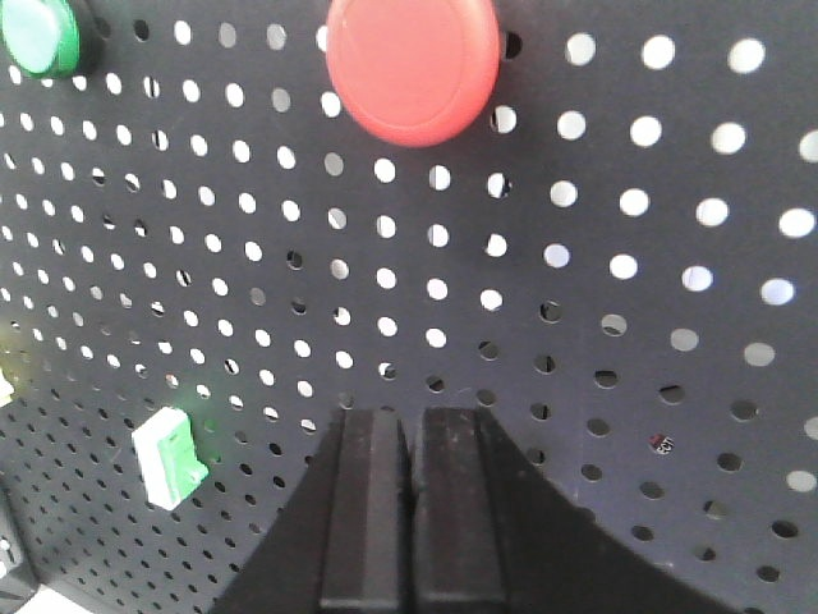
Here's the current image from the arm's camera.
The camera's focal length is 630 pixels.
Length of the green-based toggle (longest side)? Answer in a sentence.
At full length, the green-based toggle measures close to 3.8cm.
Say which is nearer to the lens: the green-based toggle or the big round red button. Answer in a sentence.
Checking the green-based toggle against the big round red button, the one with less depth is the big round red button.
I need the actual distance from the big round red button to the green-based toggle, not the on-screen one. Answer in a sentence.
Taking depth into account, the big round red button and the green-based toggle are 18.6cm apart.
